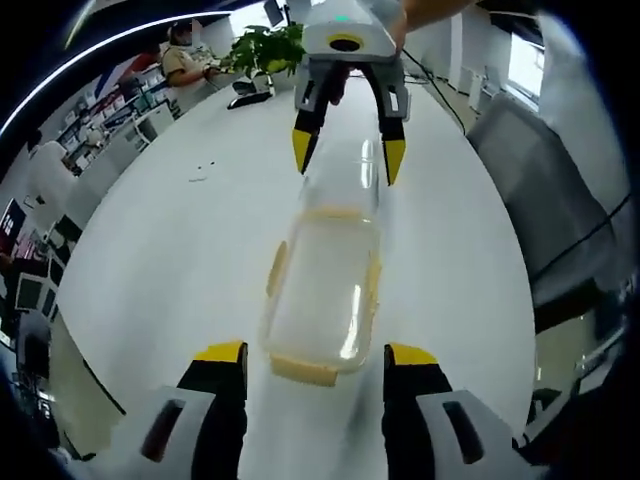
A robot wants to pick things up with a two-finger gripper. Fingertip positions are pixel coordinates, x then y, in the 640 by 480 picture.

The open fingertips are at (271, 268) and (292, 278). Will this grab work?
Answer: Yes

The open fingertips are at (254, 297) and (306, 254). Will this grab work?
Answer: No

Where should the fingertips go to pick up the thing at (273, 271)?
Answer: [[262, 270], [302, 278]]

